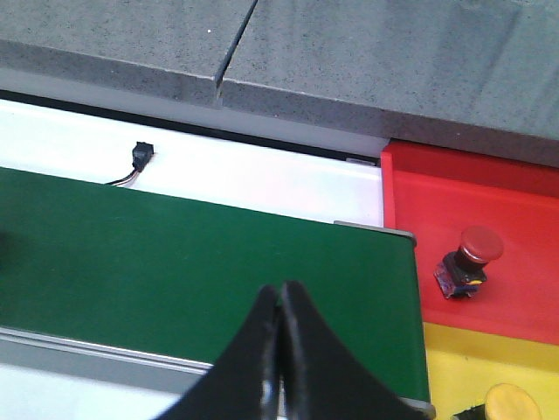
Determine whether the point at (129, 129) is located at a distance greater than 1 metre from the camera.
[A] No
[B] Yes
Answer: A
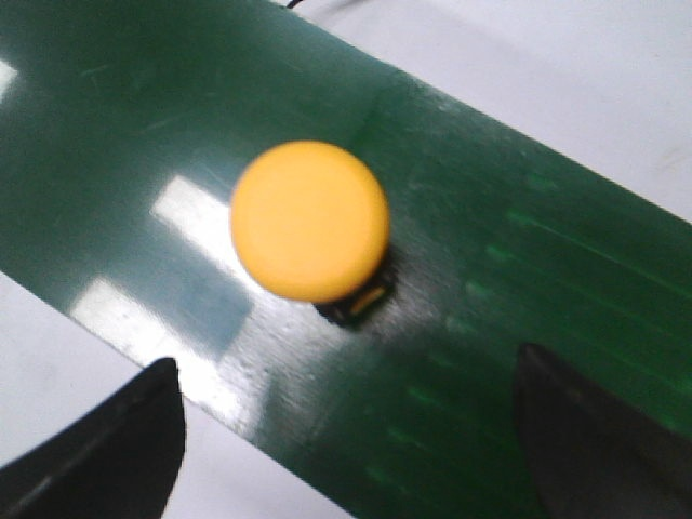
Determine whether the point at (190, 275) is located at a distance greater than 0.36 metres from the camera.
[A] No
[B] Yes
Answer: A
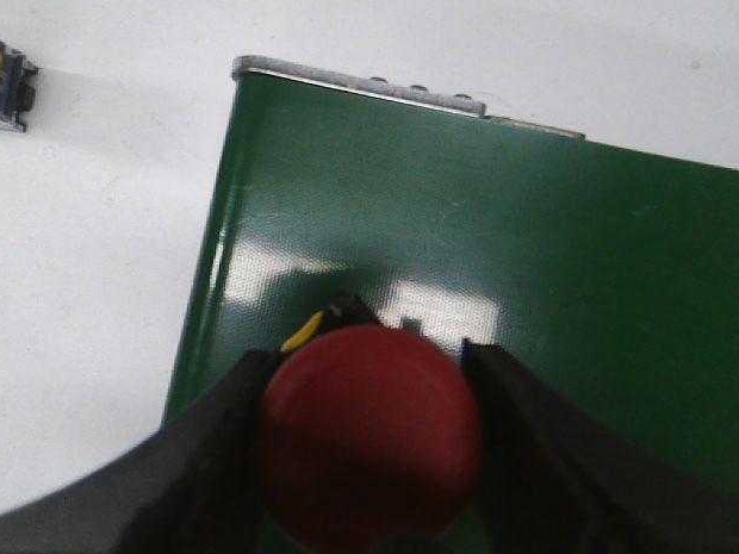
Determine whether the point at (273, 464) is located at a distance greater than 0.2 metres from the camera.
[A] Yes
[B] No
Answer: B
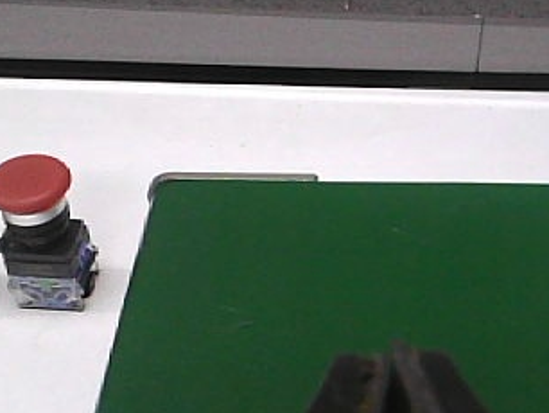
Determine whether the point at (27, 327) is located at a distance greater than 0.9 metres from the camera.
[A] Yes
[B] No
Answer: B
